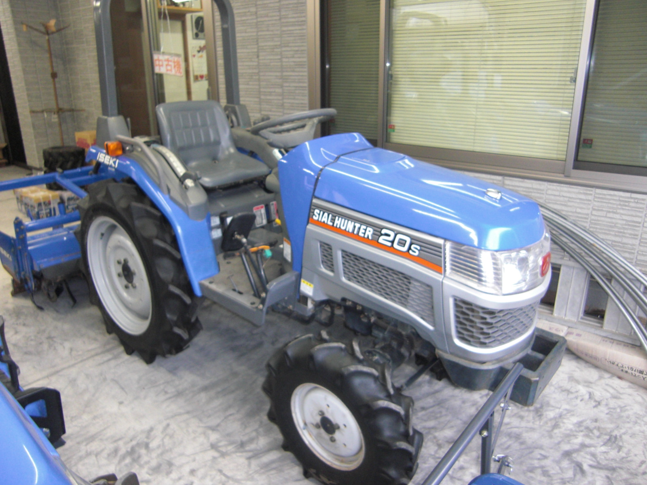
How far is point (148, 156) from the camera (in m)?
2.389
